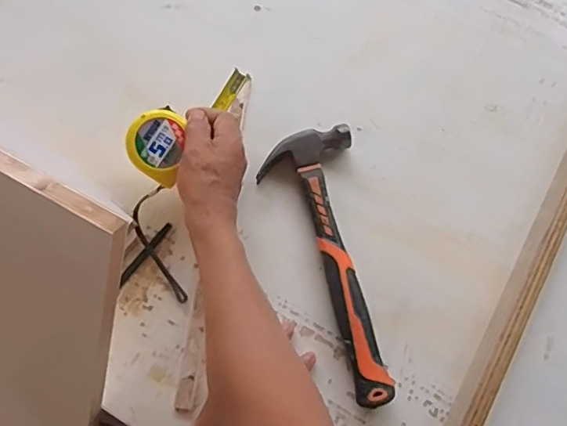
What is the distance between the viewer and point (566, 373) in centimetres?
48.6

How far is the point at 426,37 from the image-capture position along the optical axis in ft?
2.007

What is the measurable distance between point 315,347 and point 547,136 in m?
0.342

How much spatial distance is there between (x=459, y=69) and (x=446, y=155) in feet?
0.360

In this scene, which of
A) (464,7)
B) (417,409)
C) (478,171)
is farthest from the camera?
(464,7)

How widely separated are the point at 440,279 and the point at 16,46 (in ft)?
1.780

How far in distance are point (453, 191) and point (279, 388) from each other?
31.4 centimetres

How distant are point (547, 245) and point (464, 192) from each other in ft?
0.319

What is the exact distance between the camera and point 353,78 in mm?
603

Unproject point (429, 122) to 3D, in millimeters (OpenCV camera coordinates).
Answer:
(164, -101, 582)

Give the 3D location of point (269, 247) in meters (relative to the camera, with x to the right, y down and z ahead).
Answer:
(-0.014, 0.035, 0.535)

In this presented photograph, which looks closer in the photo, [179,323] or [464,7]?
[179,323]

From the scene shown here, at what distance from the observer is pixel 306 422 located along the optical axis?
325 mm

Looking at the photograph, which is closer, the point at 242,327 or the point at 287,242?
the point at 242,327

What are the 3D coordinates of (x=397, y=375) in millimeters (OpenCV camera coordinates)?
(111, 158, 503)

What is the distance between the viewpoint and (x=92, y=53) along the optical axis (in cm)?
59.6

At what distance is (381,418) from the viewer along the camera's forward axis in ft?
1.608

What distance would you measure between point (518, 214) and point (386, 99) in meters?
0.191

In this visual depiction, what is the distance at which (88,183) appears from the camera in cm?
55.9

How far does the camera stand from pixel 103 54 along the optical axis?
0.595m

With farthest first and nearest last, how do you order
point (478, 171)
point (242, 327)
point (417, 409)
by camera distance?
point (478, 171) > point (417, 409) > point (242, 327)

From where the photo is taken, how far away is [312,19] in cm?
62.0

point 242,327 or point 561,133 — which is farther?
point 561,133
